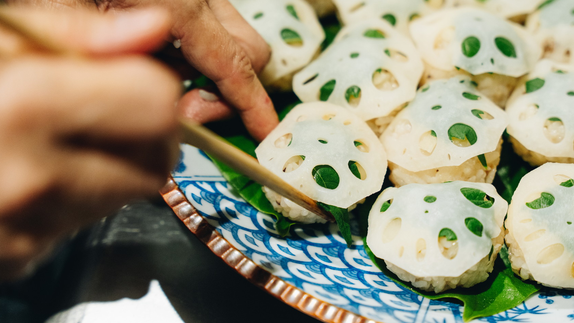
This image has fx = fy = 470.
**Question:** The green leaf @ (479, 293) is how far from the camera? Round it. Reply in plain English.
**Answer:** I'd estimate 16 cm.

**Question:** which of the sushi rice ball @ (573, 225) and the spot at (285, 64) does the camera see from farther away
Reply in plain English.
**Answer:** The spot at (285, 64), it's more distant.

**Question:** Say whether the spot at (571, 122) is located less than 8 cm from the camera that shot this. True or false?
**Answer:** False.

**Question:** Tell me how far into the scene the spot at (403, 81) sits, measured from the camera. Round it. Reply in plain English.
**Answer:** 20 cm, roughly.

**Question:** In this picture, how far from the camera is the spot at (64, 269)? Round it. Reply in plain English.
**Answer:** It's roughly 19 cm from the lens.

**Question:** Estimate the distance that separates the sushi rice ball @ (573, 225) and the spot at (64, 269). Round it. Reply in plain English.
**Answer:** It comes to 20 cm.

